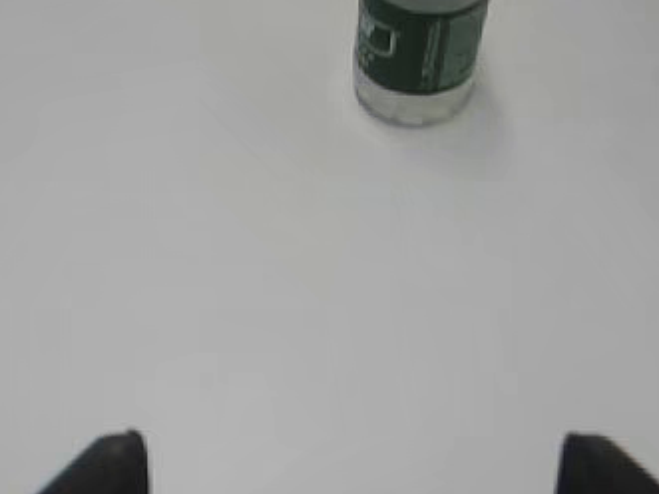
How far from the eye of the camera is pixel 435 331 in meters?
0.41

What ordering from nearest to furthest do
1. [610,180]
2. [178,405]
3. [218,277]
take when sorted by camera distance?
[178,405], [218,277], [610,180]

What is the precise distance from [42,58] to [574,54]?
267mm

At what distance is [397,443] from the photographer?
14.85 inches

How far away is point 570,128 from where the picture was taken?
472 millimetres

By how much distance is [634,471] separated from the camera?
0.11 m

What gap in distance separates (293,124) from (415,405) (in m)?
0.15

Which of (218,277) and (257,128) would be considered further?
(257,128)

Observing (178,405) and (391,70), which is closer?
(178,405)

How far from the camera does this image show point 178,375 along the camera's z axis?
0.39 m

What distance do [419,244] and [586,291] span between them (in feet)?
0.24

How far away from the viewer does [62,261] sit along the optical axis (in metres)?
0.42

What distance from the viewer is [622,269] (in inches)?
16.78

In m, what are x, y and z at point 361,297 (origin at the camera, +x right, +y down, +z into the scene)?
(0.013, 0.021, 0.413)

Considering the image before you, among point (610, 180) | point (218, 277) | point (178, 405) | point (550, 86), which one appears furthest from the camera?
point (550, 86)

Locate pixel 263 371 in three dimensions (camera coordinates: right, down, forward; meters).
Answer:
(-0.026, 0.050, 0.393)

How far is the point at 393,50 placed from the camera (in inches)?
16.86

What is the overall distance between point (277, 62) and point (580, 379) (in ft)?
0.71

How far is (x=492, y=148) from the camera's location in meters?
0.46

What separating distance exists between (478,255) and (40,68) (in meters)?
0.23

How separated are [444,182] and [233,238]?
10.1 cm

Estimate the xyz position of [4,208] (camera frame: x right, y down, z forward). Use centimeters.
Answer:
(-14.4, -1.7, 43.4)

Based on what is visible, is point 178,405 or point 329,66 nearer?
point 178,405
